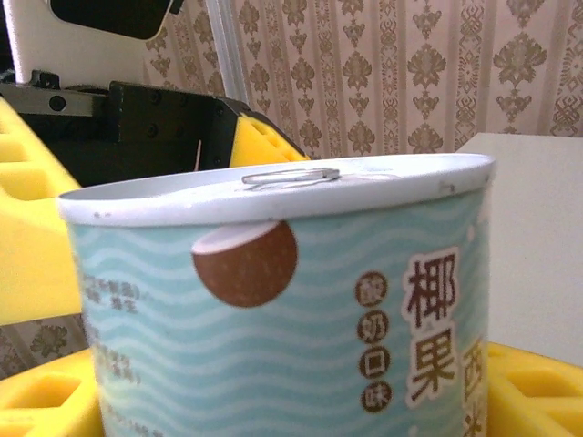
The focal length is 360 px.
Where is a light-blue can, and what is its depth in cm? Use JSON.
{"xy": [294, 298], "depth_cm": 4.4}
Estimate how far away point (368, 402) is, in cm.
4.8
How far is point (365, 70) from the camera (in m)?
0.692
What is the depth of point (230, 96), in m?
0.926
